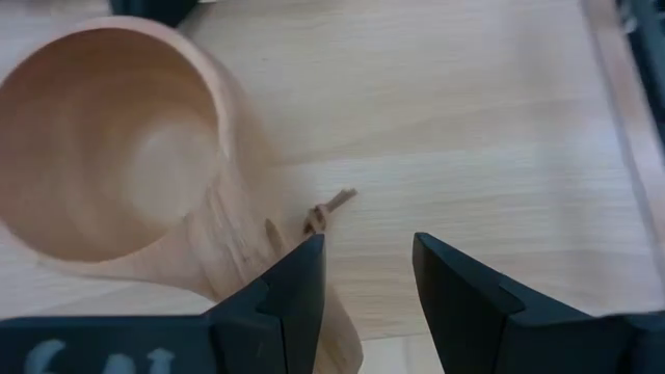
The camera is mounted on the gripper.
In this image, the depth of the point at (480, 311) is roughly 65 millimetres.
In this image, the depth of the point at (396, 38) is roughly 200 millimetres.
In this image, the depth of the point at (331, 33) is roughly 202 millimetres.
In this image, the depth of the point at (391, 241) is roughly 181 millimetres.
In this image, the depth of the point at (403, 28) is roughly 201 millimetres.
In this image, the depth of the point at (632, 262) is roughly 173 millimetres.
